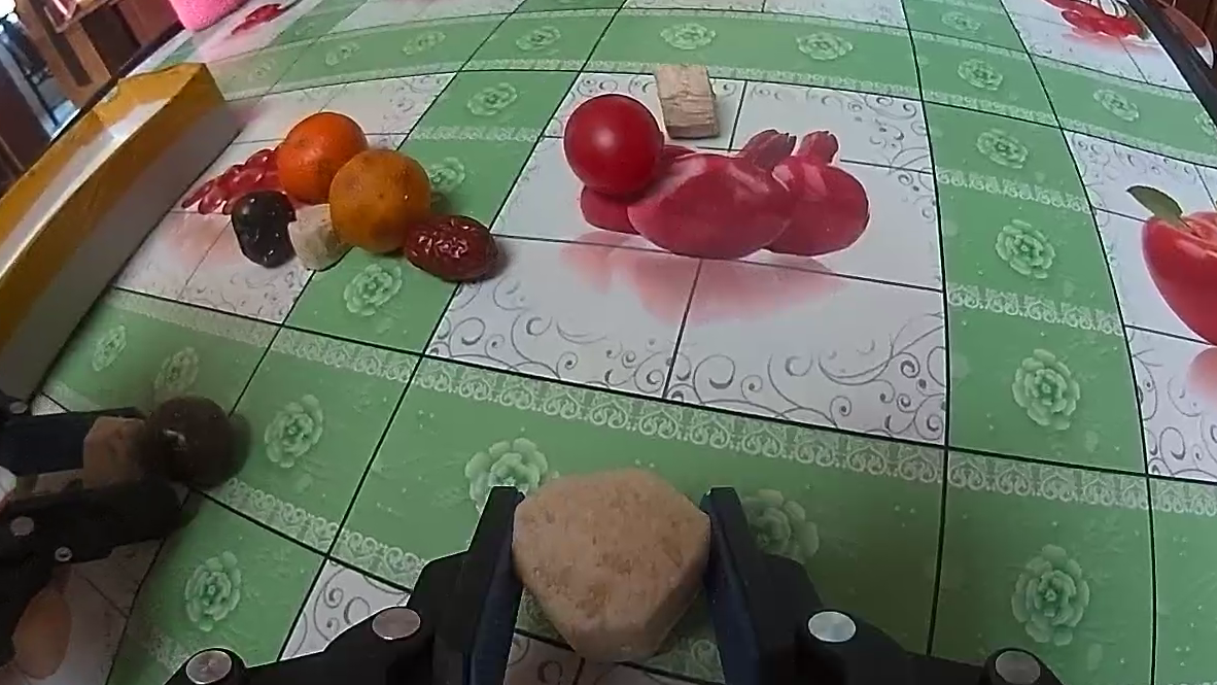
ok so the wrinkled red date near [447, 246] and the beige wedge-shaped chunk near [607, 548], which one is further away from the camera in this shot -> wrinkled red date
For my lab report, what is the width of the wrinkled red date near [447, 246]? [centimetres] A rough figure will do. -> 2
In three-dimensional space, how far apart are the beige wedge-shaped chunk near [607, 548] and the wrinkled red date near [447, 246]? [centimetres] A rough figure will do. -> 11
